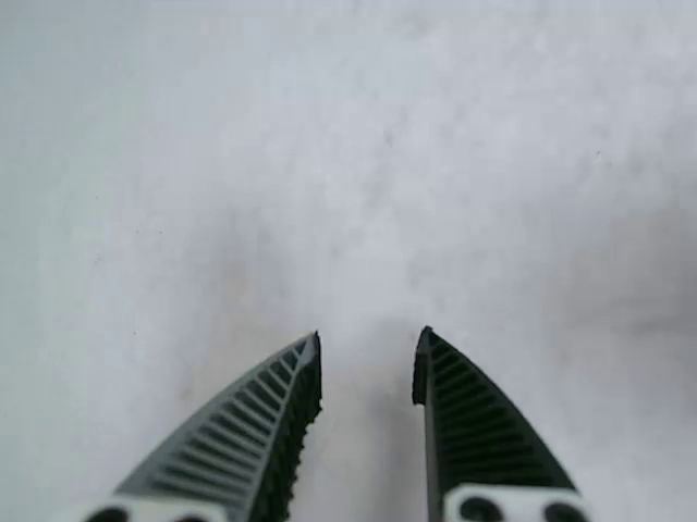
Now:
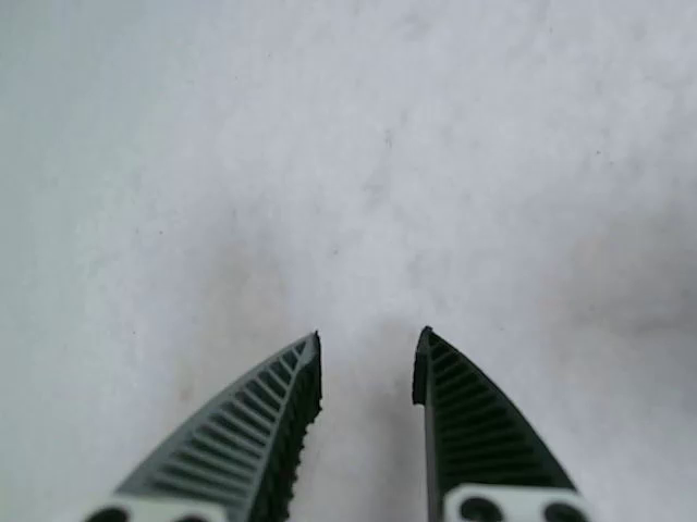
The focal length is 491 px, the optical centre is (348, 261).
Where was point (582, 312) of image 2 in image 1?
[581, 313]
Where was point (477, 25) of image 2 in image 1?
[476, 25]
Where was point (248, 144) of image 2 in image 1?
[248, 144]
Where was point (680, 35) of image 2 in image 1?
[679, 35]
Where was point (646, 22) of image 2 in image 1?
[645, 22]
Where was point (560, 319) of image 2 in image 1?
[559, 319]
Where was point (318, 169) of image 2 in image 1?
[318, 169]
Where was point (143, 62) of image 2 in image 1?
[142, 62]
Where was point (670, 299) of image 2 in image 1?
[668, 300]
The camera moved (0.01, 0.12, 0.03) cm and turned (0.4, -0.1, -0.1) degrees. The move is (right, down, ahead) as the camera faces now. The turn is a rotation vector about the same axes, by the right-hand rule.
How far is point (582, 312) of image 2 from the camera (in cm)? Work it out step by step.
Same point in image 1: (581, 313)
Lens distortion: small
Without the rotation = (581, 313) rotated by (-0.4, 0.1, 0.1) degrees = (582, 317)
Parallax in y = 317 - 312 = 5 px, too small to triangulate
Estimated depth ≈ 12.3 cm
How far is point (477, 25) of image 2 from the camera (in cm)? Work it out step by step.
Same point in image 1: (476, 25)
Lens distortion: small
Without the rotation = (476, 25) rotated by (-0.4, 0.1, 0.1) degrees = (477, 29)
Parallax in y = 29 - 25 = 4 px, too small to triangulate
Estimated depth ≈ 15.3 cm
